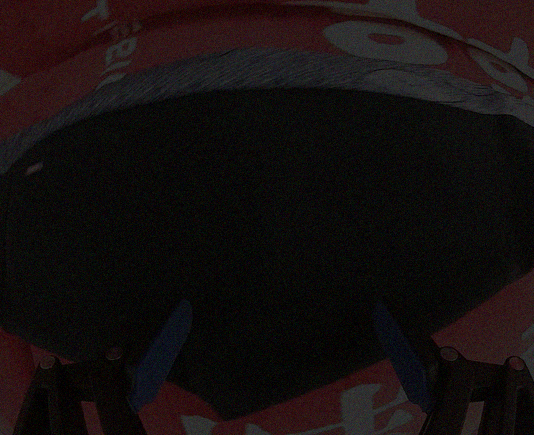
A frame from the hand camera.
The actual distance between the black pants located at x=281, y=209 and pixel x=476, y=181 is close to 15 cm.
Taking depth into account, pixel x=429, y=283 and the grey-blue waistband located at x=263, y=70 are 17 cm apart.
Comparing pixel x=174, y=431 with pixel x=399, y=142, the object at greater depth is pixel x=399, y=142.
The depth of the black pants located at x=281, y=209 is 14 cm.
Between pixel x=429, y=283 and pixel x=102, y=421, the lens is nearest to pixel x=102, y=421.
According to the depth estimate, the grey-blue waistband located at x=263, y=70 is 15 cm from the camera.
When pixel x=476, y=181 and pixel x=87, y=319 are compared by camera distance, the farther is pixel x=476, y=181.
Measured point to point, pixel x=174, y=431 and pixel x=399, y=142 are 23 cm apart.
